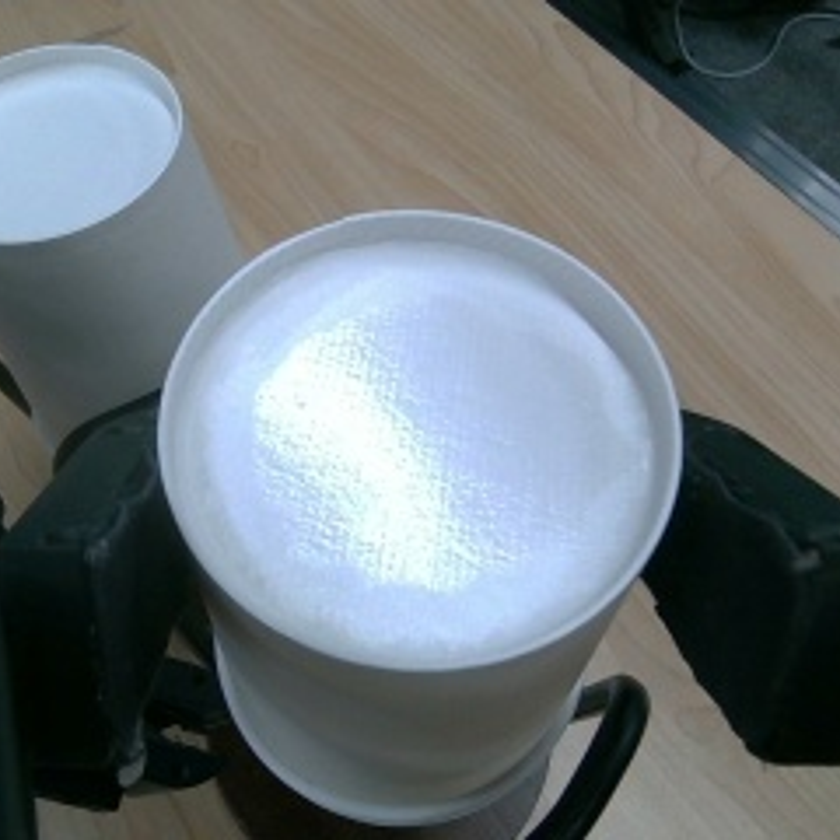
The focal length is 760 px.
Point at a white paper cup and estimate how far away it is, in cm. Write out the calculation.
Location: (418, 414)
Opposite edges: (166, 390), (611, 612)
Span in the image = sqrt((611 - 166)^2 + (612 - 390)^2) = 497 px
Physical span: about 5.1 cm
Distance = focal length * physical span / span in the image = 760 * 5.1 / 497 = 7.8 cm
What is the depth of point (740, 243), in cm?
33.1
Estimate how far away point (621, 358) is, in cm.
8.6
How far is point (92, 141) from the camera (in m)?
0.148
